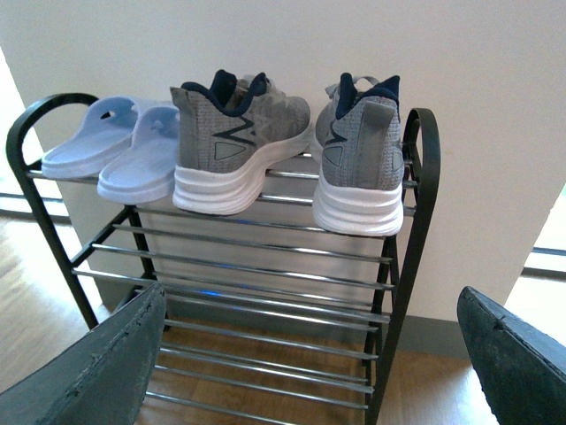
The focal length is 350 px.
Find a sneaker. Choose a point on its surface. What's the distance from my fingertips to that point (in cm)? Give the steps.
Where the fingertips would meet: at (310, 296), depth ≈ 10.0 cm
Sneaker: at (242, 126), depth ≈ 33.6 cm
Forward = object depth − fingertip depth = 33.6 − 10.0 = 23.6 cm
Right of the fingertips ≈ -4.7 cm
Down from the fingertips ≈ -10.9 cm
Distance = √(forward² + right² + down²) = √(23.6² + (-4.7)² + (-10.9)²) = 26.4 cm
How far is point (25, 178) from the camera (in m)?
0.44
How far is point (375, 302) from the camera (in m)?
0.71
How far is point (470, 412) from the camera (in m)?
0.71
